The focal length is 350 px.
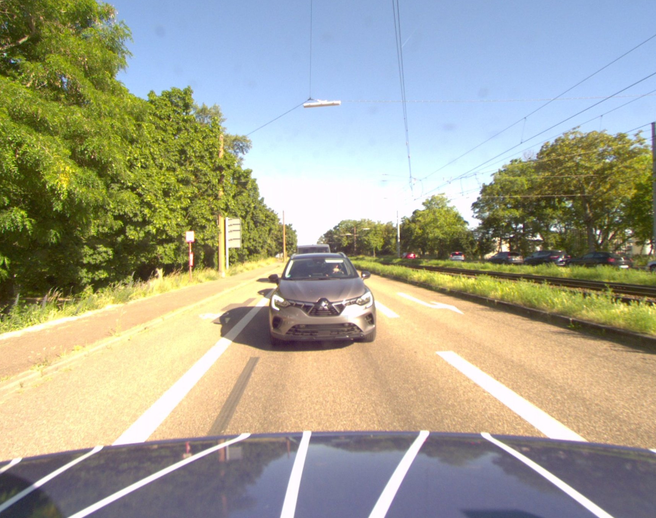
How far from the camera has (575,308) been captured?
7679 mm

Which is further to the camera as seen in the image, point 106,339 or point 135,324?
point 135,324

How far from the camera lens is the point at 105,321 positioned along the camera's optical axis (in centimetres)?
903

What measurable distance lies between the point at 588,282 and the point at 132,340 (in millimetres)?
18516

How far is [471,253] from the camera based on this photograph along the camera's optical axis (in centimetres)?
6394

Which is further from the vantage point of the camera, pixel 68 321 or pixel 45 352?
pixel 68 321

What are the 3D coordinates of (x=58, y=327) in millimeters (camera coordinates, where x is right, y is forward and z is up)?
(-6689, 8216, -1699)

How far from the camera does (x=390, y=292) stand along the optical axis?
1456 cm

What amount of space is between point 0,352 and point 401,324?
797 cm

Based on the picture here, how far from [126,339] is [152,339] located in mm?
507

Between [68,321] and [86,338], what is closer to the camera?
[86,338]

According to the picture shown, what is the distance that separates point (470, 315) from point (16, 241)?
11700mm

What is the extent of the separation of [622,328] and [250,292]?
1291 cm

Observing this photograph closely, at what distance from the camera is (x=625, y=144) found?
3383 cm

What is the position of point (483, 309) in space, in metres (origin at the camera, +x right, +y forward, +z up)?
(4.22, 9.81, -1.40)

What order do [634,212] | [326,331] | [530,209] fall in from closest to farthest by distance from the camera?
[326,331]
[634,212]
[530,209]

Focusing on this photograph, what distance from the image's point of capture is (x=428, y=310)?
990cm

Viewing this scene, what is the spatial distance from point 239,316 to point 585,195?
36.2m

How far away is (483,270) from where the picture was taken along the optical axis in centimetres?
2633

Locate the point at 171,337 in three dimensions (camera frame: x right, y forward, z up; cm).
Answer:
(-340, 731, -171)

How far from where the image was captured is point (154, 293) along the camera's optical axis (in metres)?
14.4

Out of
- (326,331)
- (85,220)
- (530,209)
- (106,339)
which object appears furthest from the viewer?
(530,209)

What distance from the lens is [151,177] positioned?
12678 mm
